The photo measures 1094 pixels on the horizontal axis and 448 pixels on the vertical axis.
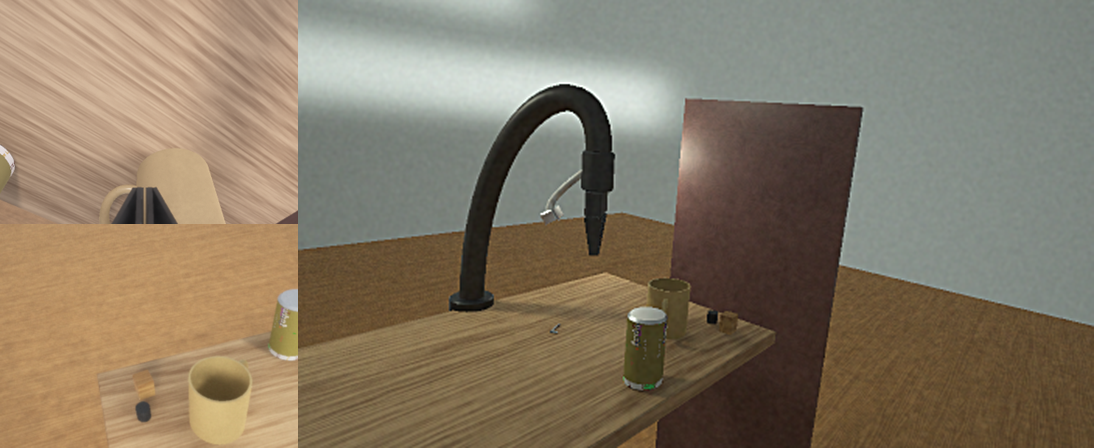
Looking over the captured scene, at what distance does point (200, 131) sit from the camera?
0.277m

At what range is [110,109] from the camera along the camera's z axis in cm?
26.0

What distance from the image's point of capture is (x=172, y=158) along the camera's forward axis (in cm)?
27.4

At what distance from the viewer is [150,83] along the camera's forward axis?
245mm

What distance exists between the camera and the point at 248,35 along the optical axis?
222mm

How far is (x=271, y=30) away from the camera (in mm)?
221

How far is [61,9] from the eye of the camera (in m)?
0.208

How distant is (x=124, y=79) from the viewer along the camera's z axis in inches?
9.56

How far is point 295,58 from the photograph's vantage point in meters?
0.235

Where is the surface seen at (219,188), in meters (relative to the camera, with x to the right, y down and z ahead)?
(0.090, 0.096, 0.324)
